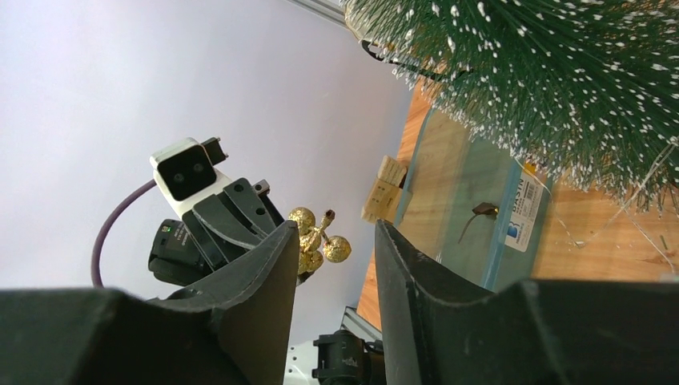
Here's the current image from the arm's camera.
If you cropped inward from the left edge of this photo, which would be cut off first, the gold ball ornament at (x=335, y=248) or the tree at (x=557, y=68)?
the gold ball ornament
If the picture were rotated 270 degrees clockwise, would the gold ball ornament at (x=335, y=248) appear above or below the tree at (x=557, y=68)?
below
